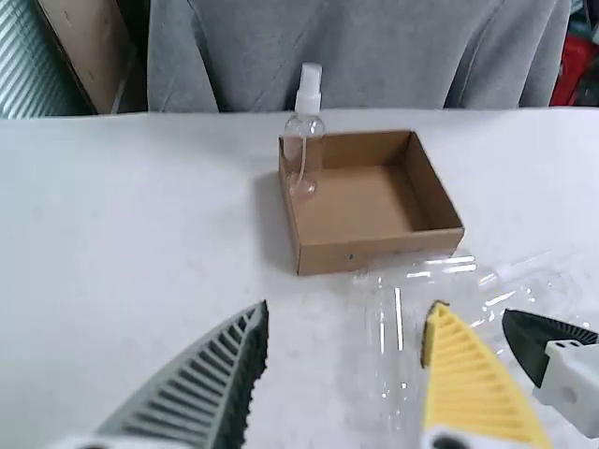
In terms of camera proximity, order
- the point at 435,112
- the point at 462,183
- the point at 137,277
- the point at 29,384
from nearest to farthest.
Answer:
the point at 29,384 → the point at 137,277 → the point at 462,183 → the point at 435,112

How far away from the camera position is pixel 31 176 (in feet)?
1.554

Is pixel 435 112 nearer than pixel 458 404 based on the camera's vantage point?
No

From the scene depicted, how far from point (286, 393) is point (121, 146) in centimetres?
35.9

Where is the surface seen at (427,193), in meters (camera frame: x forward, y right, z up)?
(0.453, 0.135, 0.035)

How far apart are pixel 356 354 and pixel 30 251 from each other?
0.322 m

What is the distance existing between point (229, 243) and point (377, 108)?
29.6 centimetres

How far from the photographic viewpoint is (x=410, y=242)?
15.77 inches

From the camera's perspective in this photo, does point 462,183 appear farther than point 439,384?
Yes

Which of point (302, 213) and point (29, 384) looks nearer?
point (29, 384)

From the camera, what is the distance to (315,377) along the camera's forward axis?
34.2cm

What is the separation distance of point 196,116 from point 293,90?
0.134 meters

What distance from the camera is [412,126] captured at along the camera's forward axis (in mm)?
566

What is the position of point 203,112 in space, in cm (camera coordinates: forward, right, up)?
(56.7, -13.0, 15.1)

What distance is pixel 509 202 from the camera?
1.594 ft

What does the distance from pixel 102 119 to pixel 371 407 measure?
471 millimetres

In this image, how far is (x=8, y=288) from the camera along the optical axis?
0.380 meters

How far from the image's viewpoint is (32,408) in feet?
1.035

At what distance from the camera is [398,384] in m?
0.343

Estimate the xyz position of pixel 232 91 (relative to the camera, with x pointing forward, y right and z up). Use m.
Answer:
(0.548, -0.088, 0.174)

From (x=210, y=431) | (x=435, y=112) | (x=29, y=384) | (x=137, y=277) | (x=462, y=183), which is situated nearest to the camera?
(x=210, y=431)

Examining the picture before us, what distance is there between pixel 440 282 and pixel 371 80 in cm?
27.5

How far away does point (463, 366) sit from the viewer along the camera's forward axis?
9.9cm
